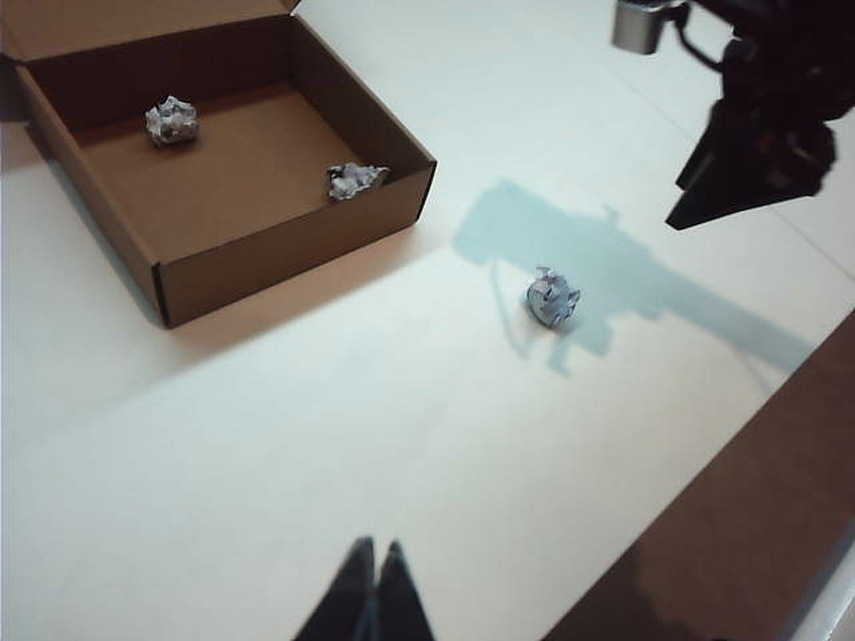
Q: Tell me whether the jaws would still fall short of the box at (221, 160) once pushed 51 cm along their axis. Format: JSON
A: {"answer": false}
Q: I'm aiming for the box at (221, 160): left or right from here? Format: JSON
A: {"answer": "left"}
